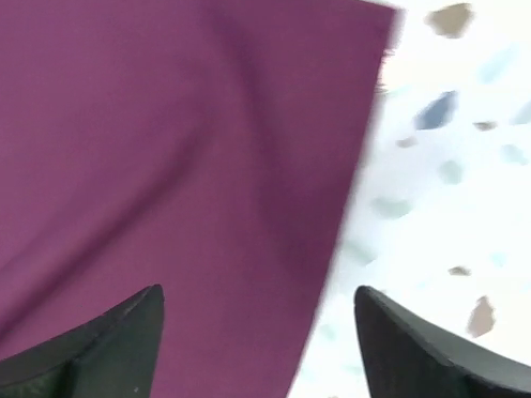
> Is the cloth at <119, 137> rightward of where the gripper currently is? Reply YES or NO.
NO
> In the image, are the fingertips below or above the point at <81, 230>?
The fingertips appear below the point at <81, 230> in the image.
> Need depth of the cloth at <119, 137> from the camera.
Its depth is about 0.218 meters.
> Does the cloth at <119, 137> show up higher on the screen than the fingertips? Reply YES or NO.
YES.
